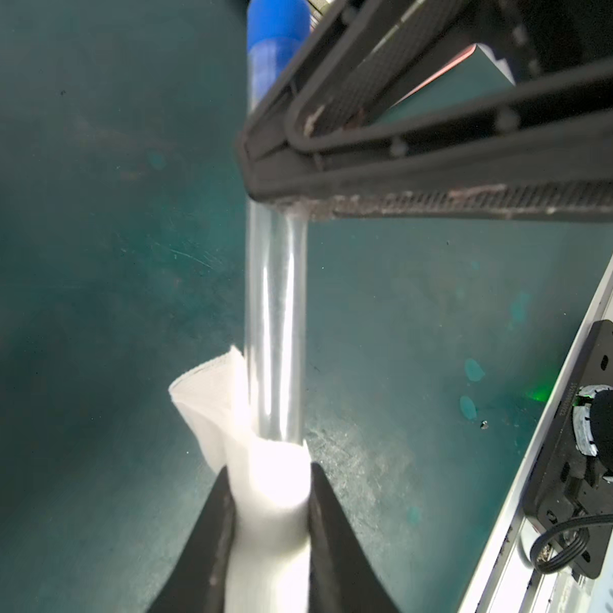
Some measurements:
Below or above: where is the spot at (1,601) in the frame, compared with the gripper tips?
below
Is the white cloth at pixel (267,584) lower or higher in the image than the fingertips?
lower
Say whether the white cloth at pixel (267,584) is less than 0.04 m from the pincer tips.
yes
